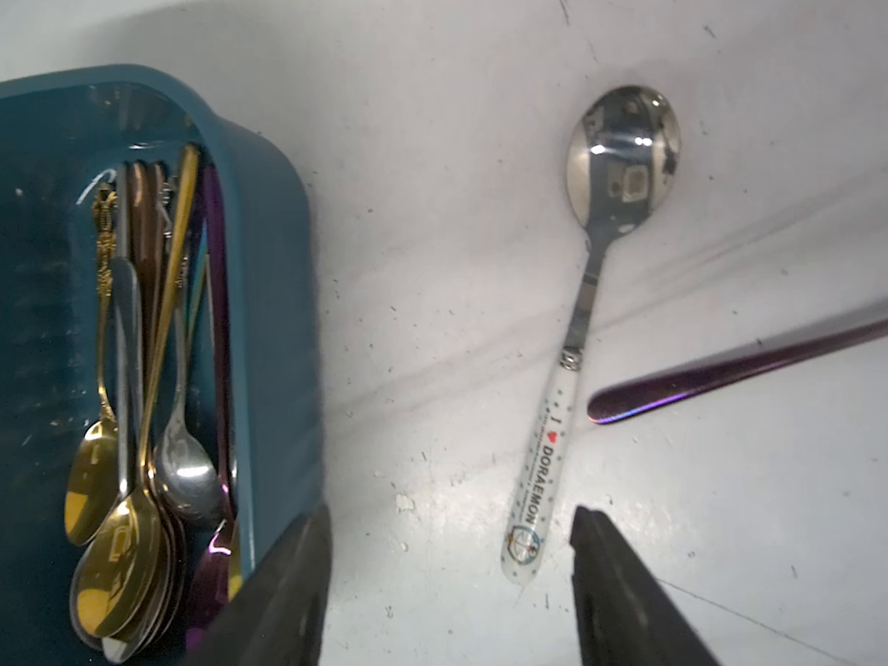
From the camera's view, if a tape measure were pulled out from the purple spoon at (x=219, y=566) to reach the gripper, which way would it extend, left or right? Right.
Which edge of the purple spoon at (x=219, y=566), right or left as the camera sees it, should a person grab to hold it at the end farthest from the gripper? Left.
